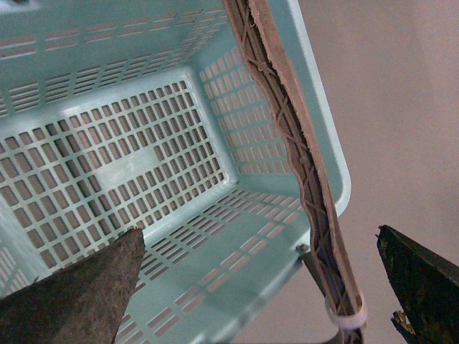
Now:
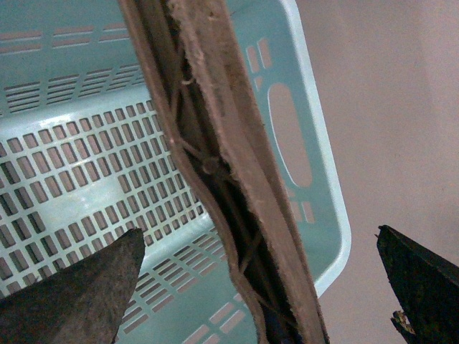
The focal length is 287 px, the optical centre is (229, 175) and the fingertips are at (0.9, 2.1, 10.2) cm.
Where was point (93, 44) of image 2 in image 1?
[144, 33]
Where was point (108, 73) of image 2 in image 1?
[147, 58]
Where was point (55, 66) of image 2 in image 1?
[116, 51]
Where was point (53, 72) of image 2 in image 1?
[113, 56]
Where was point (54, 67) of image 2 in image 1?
[115, 52]
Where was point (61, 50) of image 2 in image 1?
[123, 38]
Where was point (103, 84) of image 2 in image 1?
[141, 68]
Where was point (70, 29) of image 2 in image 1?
[132, 20]
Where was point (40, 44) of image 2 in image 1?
[111, 33]
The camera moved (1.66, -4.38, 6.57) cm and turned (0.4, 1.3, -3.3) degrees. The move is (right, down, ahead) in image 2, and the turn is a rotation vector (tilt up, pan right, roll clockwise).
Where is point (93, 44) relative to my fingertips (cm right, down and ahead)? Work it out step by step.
In image 1: (144, 33)
Lens distortion: small
With the camera's turn undone = (144, 33) rotated by (-0.4, -1.3, 3.3) degrees = (145, 30)
Disparity in x = 145 − 93 = 52 px
Pixels from centre = 145 − 229 = -84 px
Depth = (focal length × move right − pixels from centre × move ahead) ÷ disparity = (287 × 1.66 − (-84) × 6.57) ÷ 52 = (476.42 − (-551.88)) ÷ 52 = 1028.3 ÷ 52 = 19.8 cm
Right of the camera = (x − centre x) × depth ÷ focal length = (93 − 229) × 19.8 ÷ 287 = -9.4 cm
Down from the camera = (y − centre y) × depth ÷ focal length = (44 − 175) × 19.8 ÷ 287 = -9.0 cm
From the fingertips = (right, down, depth) − fingertips = (-9.4, -9.0, 19.8) − (0.9, 2.1, 10.2) = (-10.3, -11.1, 9.6) cm
Would closing now pinch that exact spot? no
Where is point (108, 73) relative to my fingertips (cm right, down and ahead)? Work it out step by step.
In image 1: (147, 58)
Lens distortion: small
With the camera's turn undone = (147, 58) rotated by (-0.4, -1.3, 3.3) degrees = (147, 55)
Disparity in x = 147 − 108 = 39 px
Pixels from centre = 147 − 229 = -82 px
Depth = (focal length × move right − pixels from centre × move ahead) ÷ disparity = (287 × 1.66 − (-82) × 6.57) ÷ 39 = (476.42 − (-538.74)) ÷ 39 = 1015.16 ÷ 39 = 26.0 cm
Right of the camera = (x − centre x) × depth ÷ focal length = (108 − 229) × 26.0 ÷ 287 = -11.0 cm
Down from the camera = (y − centre y) × depth ÷ focal length = (73 − 175) × 26.0 ÷ 287 = -9.2 cm
From the fingertips = (right, down, depth) − fingertips = (-11.0, -9.2, 26.0) − (0.9, 2.1, 10.2) = (-11.9, -11.3, 15.8) cm
Would closing now pinch that exact spot? no
